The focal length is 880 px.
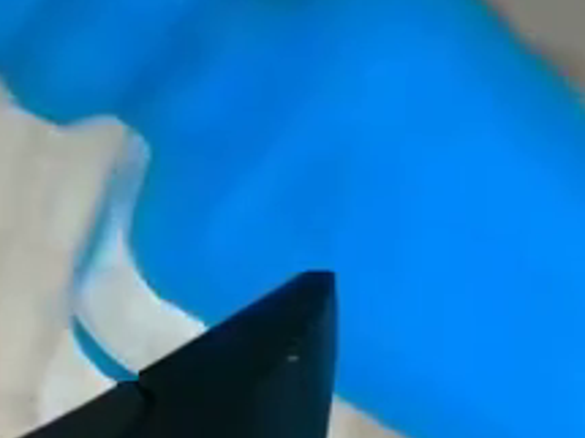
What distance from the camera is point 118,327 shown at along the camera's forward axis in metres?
0.23

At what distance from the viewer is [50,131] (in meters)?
0.20

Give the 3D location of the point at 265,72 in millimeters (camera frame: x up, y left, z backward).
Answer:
(23, 4, -142)

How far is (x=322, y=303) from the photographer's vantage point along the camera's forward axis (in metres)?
0.10

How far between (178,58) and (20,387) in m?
0.12

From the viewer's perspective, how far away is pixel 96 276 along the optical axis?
22.1 centimetres

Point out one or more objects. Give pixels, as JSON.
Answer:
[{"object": "blue bottle", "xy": [409, 210]}]

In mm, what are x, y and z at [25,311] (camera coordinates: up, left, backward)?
(-21, 61, -225)

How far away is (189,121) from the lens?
5.72 inches

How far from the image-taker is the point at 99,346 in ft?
0.76

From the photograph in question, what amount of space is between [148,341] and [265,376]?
154 mm

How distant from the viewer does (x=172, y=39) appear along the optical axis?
0.14 metres

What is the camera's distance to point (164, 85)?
14.3 cm

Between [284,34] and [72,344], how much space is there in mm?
118
